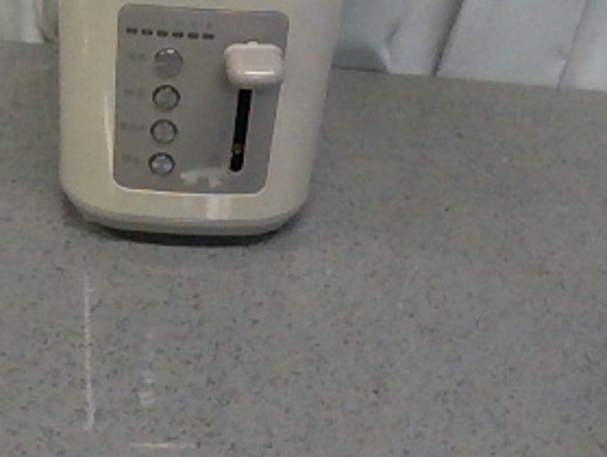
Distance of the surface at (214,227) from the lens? About 500 mm.
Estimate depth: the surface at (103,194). About 480 mm.
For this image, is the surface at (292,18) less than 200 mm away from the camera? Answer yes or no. No.
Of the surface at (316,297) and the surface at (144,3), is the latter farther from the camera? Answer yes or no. No.
